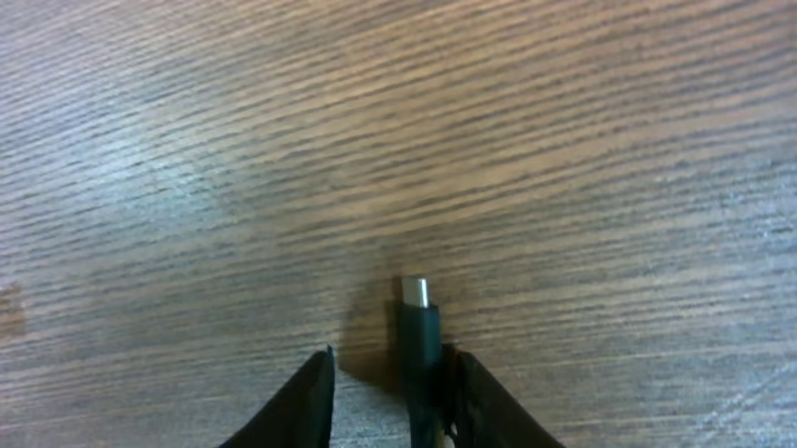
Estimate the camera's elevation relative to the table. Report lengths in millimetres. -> About 98 mm
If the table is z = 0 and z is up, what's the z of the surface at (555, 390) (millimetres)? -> About 0 mm
